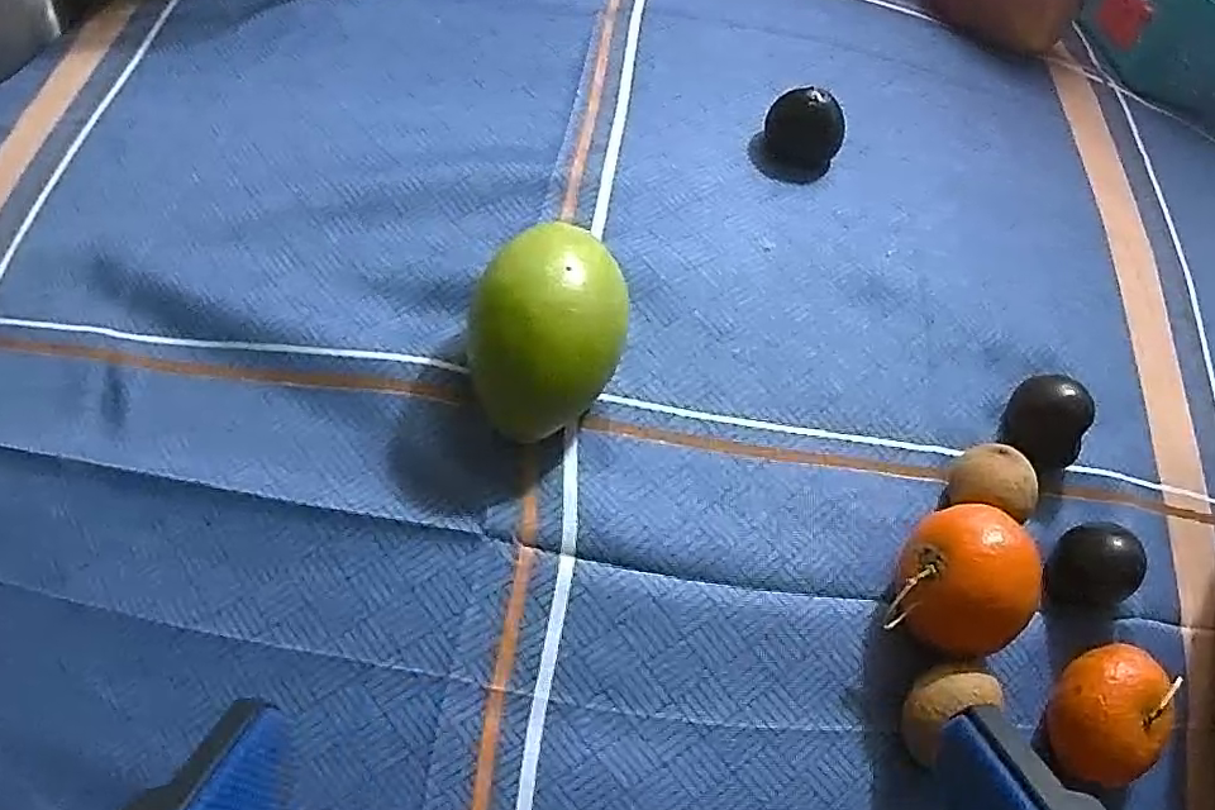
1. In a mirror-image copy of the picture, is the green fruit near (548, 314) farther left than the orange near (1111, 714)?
no
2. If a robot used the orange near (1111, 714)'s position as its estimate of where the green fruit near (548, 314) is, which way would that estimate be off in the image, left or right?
right
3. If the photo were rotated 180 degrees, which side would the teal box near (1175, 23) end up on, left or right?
left
